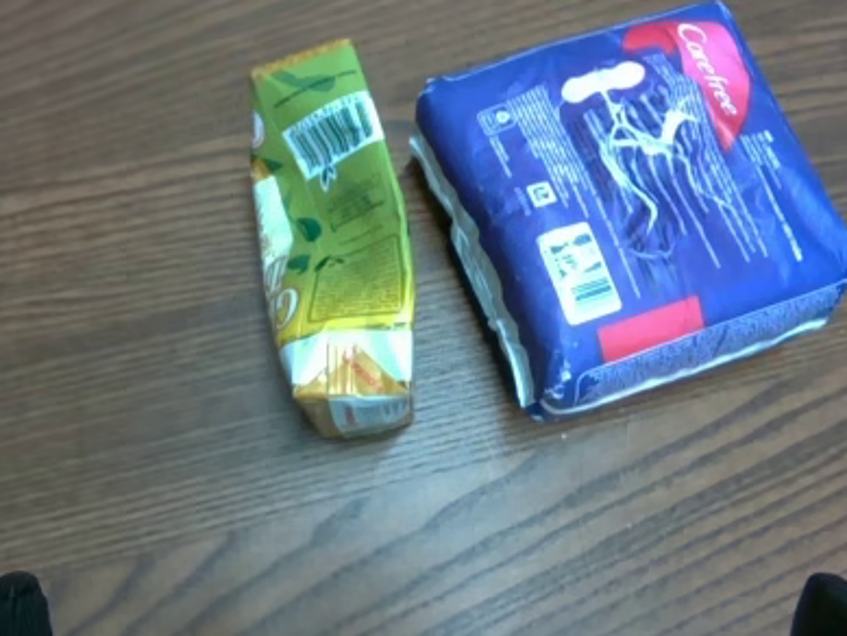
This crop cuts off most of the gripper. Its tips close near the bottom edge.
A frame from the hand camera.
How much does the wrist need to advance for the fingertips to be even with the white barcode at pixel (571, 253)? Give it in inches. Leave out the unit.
6.2
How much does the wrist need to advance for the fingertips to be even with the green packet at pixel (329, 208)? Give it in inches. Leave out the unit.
6.6
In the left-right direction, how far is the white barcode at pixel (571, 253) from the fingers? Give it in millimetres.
right 55
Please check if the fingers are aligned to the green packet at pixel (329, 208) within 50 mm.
Yes
